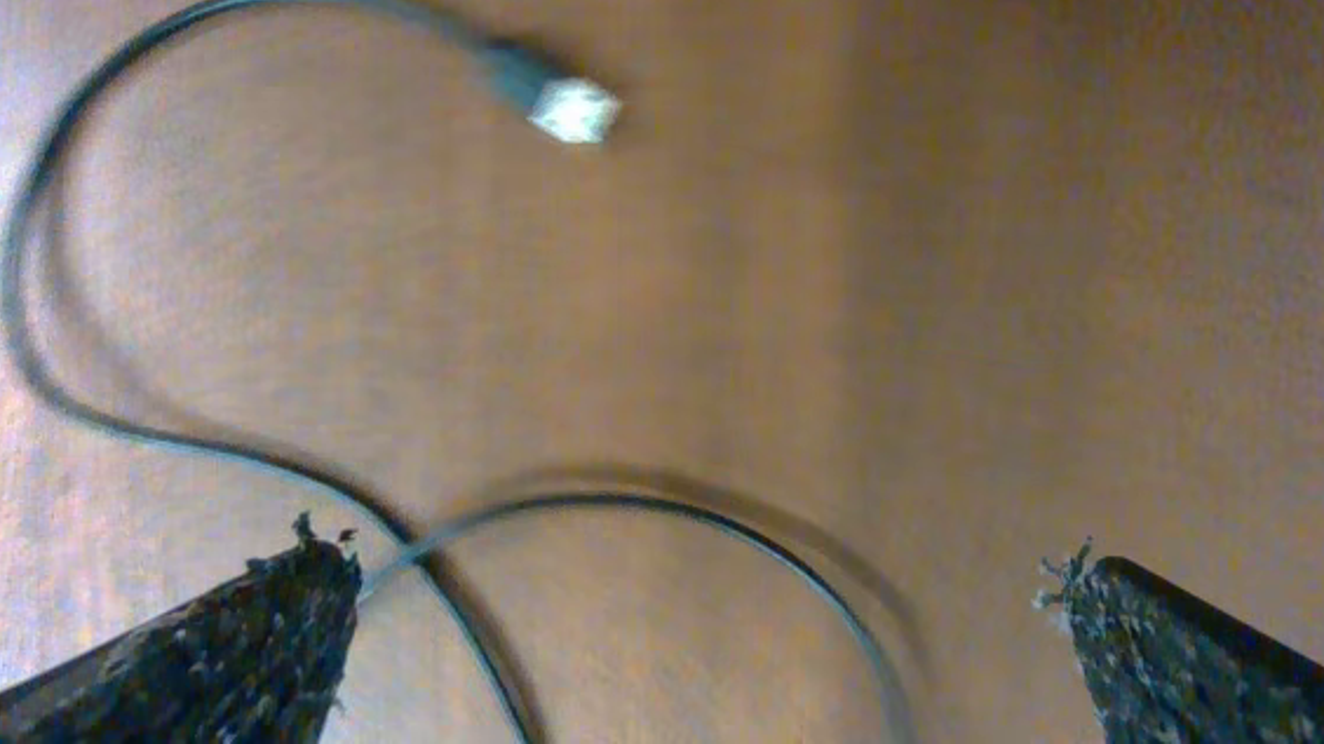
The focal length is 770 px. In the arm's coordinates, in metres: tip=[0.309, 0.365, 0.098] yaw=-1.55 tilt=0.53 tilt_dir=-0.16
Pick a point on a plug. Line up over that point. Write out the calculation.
Plug: pixel (559, 99)
Spot straight below the gripper: (684, 476)
Offset right in the image ≈ -0.034 m
Offset up in the image ≈ 0.100 m
Image right, in the arm's axes = (cos(yaw), sin(yaw)) = (cos(-1.55), sin(-1.55)) = (0.021, -1.000)
Image up, in the arm's axes = (-sin(yaw), cos(yaw)) = (1.000, 0.021)
Move = offset right × image right + offset up × image up = -0.034 × (0.021, -1.000) + 0.100 × (1.000, 0.021) = (0.099, 0.036) m
Goal = tip + move = (0.309, 0.365) + (0.099, 0.036) = (0.408, 0.401) m
Distance to move = √(0.099² + 0.036²) = 0.105 m
Lined up before the move (within 0.02 m)? 0.105 ≥ 0.02, so no
